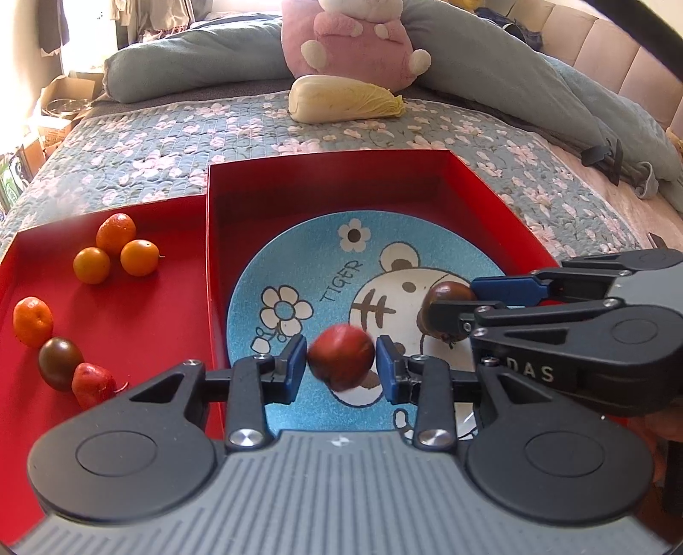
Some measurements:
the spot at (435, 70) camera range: 26.4 inches
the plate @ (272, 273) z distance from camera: 8.8 inches
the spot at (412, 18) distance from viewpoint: 25.0 inches
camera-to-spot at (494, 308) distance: 5.7 inches
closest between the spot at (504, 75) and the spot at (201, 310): the spot at (201, 310)
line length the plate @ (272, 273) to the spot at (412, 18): 32.1 inches
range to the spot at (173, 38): 21.4 inches
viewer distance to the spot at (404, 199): 12.6 inches
